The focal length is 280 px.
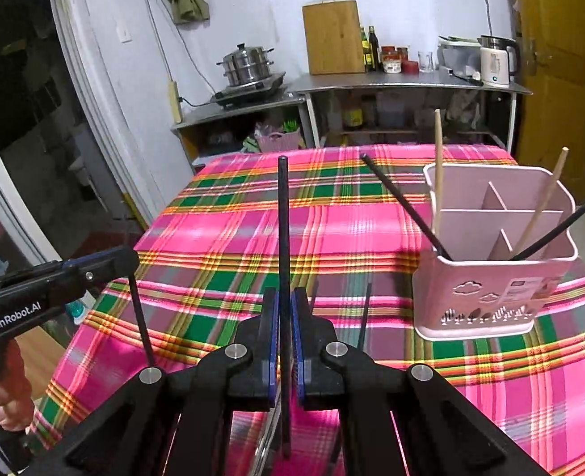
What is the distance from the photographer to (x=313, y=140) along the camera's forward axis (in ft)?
4.167

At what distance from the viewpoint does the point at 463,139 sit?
1.188m

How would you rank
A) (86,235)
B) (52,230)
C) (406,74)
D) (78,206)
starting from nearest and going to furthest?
(406,74)
(86,235)
(52,230)
(78,206)

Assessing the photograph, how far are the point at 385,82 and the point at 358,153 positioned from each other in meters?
0.716

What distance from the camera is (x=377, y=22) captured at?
3.687ft

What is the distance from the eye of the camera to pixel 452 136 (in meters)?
1.200

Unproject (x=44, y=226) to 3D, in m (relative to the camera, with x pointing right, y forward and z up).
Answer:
(-2.927, 2.271, 0.107)

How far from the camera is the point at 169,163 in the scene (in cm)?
135.3

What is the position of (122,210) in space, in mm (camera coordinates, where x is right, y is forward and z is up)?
(-1300, 1811, 205)

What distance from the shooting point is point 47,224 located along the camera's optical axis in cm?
230.6

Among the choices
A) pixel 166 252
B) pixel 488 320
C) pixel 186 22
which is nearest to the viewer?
pixel 488 320

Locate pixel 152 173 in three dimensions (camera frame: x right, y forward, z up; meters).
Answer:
(-0.715, 1.249, 0.327)

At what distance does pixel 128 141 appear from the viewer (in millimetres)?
1097

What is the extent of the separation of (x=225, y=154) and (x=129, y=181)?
56.0 cm

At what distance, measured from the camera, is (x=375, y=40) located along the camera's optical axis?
3.843 feet

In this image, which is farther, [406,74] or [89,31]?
[406,74]

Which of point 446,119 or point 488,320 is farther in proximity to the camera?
point 446,119

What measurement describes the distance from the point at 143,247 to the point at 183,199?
0.152m

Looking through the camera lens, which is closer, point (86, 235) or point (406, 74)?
point (406, 74)

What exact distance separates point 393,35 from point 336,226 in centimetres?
142.5

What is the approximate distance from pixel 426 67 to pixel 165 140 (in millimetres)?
1481

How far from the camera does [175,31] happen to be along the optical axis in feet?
3.855

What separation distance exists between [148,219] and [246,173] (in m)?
1.055
